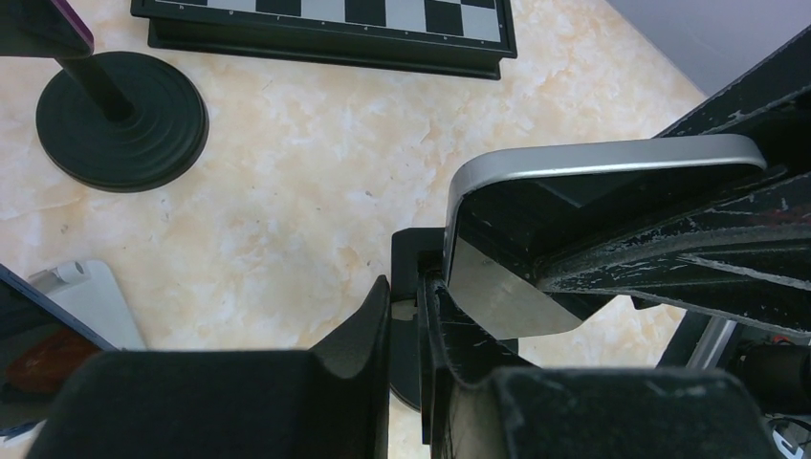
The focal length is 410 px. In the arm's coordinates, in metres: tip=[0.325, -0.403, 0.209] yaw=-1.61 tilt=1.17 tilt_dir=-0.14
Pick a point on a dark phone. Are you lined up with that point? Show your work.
Dark phone: at (43, 31)
Going straight down, the gripper lands at: (412, 283)
Offset right in the picture ≈ -0.155 m
Offset up in the picture ≈ 0.106 m
Picture right, in the arm's axes = (cos(yaw), sin(yaw)) = (cos(-1.61), sin(-1.61)) = (-0.039, -0.999)
Picture up, in the arm's axes = (-sin(yaw), cos(yaw)) = (0.999, -0.039)
Move = offset right × picture right + offset up × picture up = -0.155 × (-0.039, -0.999) + 0.106 × (0.999, -0.039) = (0.112, 0.151) m
New position = tip + move = (0.325, -0.403) + (0.112, 0.151) = (0.437, -0.252) m
Length of the move = √(0.112² + 0.151²) = 0.188 m
Lined up (within 0.02 m)? 0.188 ≥ 0.02, so no
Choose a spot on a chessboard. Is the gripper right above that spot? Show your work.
Chessboard: at (449, 37)
Going straight down, the gripper lands at: (412, 283)
Offset right in the picture ≈ 0.066 m
Offset up in the picture ≈ 0.245 m
Picture right, in the arm's axes = (cos(yaw), sin(yaw)) = (cos(-1.61), sin(-1.61)) = (-0.039, -0.999)
Picture up, in the arm's axes = (-sin(yaw), cos(yaw)) = (0.999, -0.039)
Move = offset right × picture right + offset up × picture up = 0.066 × (-0.039, -0.999) + 0.245 × (0.999, -0.039) = (0.242, -0.075) m
New position = tip + move = (0.325, -0.403) + (0.242, -0.075) = (0.567, -0.478) m
Length of the move = √(0.242² + (-0.075)²) = 0.253 m
Lined up (within 0.02 m)? 0.253 ≥ 0.02, so no
